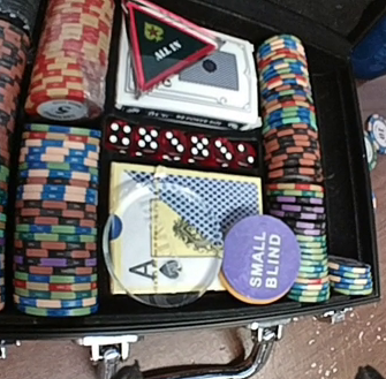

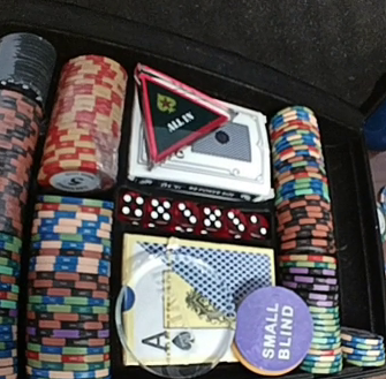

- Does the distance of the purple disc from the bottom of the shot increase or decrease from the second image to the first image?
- increase
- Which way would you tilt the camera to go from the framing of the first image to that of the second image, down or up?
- up
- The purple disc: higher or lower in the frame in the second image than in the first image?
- lower
